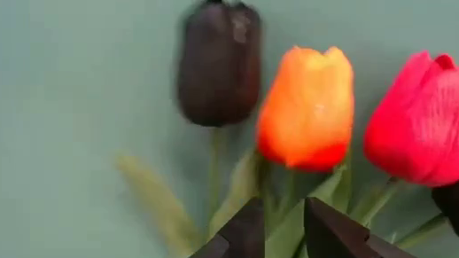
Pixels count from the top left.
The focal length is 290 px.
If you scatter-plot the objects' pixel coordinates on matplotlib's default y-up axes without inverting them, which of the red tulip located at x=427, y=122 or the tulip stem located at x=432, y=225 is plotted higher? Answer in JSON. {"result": "the tulip stem"}
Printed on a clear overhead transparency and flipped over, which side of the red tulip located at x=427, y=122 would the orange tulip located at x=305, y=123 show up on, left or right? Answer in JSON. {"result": "right"}
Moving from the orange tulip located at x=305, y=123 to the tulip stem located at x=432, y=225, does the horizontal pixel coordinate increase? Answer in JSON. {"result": "yes"}
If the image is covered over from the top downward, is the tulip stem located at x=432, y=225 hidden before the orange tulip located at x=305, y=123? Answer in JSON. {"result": "no"}
